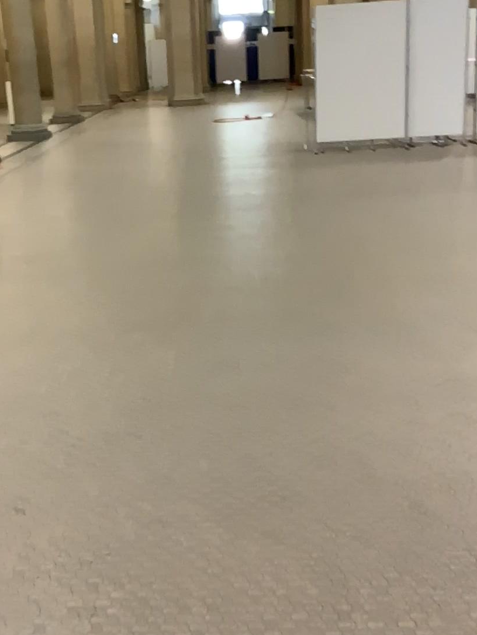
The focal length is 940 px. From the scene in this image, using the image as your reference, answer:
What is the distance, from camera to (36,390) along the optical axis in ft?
14.3

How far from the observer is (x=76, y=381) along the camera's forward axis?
4447 millimetres

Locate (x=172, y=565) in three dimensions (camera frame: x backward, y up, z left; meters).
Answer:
(-2.86, -0.75, 0.20)

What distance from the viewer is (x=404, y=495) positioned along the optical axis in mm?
3257

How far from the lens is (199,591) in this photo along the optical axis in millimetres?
2721

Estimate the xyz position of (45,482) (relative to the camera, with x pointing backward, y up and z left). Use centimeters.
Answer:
(-343, -61, 71)

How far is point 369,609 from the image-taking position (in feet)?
8.59

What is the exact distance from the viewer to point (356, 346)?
475 cm

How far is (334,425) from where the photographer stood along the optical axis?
3851mm

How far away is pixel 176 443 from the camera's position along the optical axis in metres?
3.74

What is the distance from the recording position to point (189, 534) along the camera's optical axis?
304 centimetres
